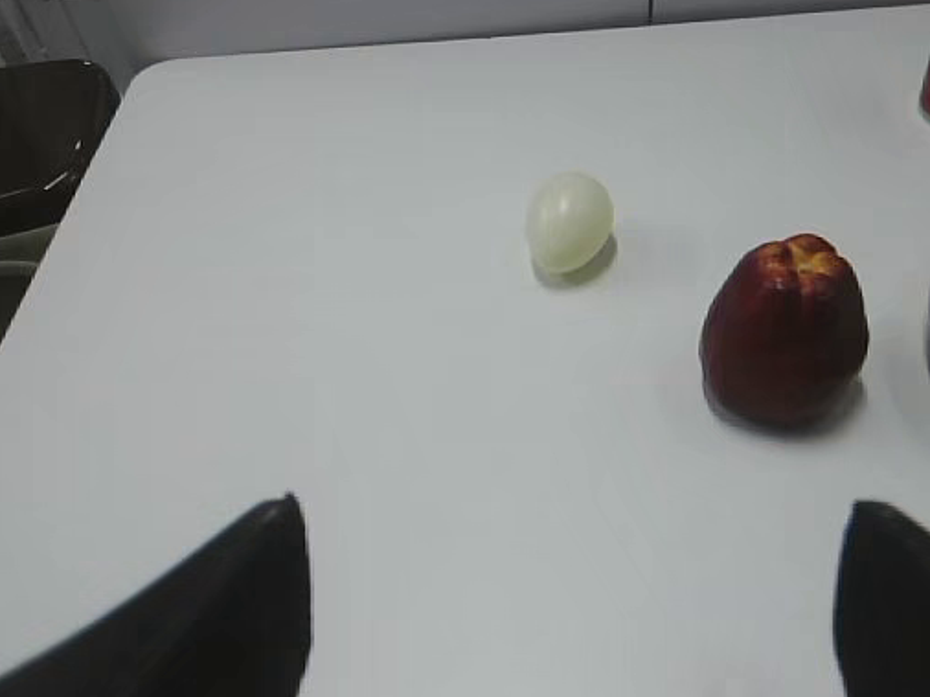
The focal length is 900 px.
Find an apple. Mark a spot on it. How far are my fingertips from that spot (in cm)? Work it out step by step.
Where the fingertips would meet: pixel (566, 563), depth ≈ 12.0 cm
Apple: pixel (783, 337), depth ≈ 38.8 cm
Ahead = object depth − fingertip depth = 38.8 − 12.0 = 26.8 cm
Right of the fingertips ≈ 9.8 cm
Down from the fingertips ≈ -2.6 cm
Distance = √(ahead² + right² + down²) = √(26.8² + 9.8² + (-2.6)²) = 28.7 cm
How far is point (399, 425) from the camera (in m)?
0.444
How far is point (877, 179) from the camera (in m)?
0.554
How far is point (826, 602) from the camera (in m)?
0.367
